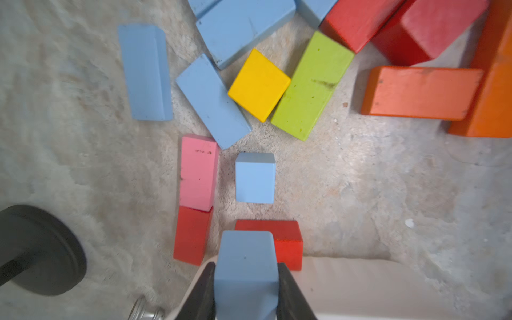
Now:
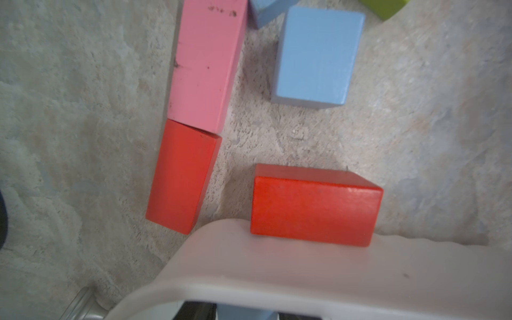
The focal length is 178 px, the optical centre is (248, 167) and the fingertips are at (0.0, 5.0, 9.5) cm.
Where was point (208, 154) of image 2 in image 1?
[205, 222]
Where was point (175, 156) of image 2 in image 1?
[186, 224]
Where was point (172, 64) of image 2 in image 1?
[179, 175]
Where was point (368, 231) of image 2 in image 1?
[298, 262]
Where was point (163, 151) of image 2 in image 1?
[178, 221]
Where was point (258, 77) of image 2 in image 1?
[230, 172]
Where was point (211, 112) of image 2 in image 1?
[204, 201]
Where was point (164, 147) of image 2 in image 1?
[179, 219]
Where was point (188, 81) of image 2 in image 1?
[189, 186]
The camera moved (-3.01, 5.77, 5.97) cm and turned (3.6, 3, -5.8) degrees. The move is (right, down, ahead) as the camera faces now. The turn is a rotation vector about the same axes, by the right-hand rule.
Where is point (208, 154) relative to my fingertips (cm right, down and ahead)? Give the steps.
Match in image 1: (205, 222)
Lens distortion: small, but non-square pixels can throw off triangulation
Estimated depth ≈ 9.5 cm
Right of the camera = (x - centre x) · depth / focal length = (208 - 248) · 9.5 / 178 = -2.1 cm
Down from the camera = (y - centre y) · depth / focal length = (154 - 167) · 9.5 / 178 = -0.7 cm
Offset = (right, down, depth) - fingertips = (-2.1, -0.7, 9.5) - (0.0, 5.0, 9.5) = (-2.1, -5.7, 0.0) cm
Between the fingers? no
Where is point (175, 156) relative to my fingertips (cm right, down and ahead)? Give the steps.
Match in image 1: (186, 224)
Lens distortion: small, but non-square pixels can throw off triangulation
Estimated depth ≈ 9.7 cm
Right of the camera = (x - centre x) · depth / focal length = (175 - 248) · 9.7 / 178 = -4.0 cm
Down from the camera = (y - centre y) · depth / focal length = (156 - 167) · 9.7 / 178 = -0.6 cm
Offset = (right, down, depth) - fingertips = (-4.0, -0.6, 9.7) - (0.0, 5.0, 9.5) = (-4.0, -5.6, 0.2) cm
Between the fingers? no
